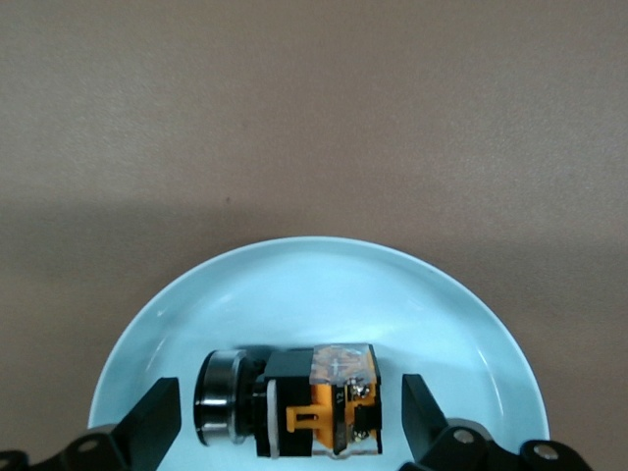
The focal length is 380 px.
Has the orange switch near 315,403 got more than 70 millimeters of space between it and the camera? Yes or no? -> Yes.
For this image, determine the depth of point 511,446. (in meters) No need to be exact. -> It's roughly 0.16 meters from the lens.
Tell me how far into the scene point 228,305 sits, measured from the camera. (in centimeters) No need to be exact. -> The depth is 16 centimeters.
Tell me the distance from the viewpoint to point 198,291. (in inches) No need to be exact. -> About 6 inches from the camera.
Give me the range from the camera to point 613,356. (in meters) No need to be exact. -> Around 0.17 meters.
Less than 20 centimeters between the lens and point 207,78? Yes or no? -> Yes.
